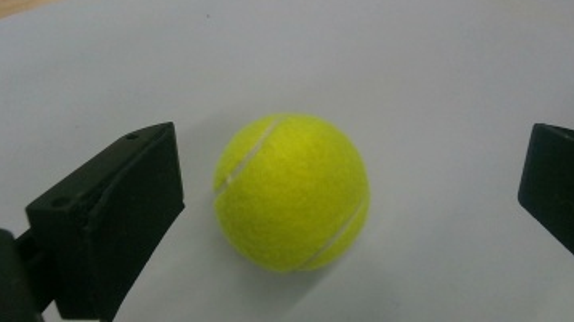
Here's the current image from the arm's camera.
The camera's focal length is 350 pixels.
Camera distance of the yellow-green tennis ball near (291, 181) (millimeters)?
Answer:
It's roughly 121 mm from the lens.
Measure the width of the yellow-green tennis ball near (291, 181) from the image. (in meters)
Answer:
Something like 0.059 m.
